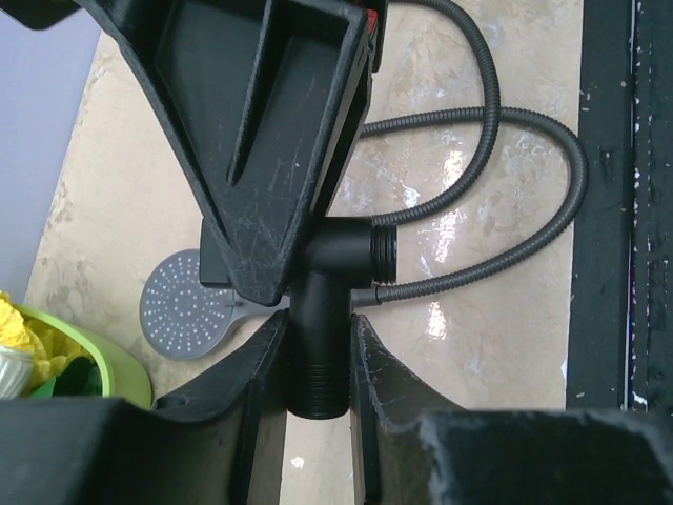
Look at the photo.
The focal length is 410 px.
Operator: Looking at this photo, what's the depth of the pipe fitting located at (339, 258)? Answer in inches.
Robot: 4.8
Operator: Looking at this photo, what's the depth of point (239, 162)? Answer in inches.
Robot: 4.4
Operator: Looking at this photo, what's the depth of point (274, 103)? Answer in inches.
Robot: 4.3
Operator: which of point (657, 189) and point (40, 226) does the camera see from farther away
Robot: point (40, 226)
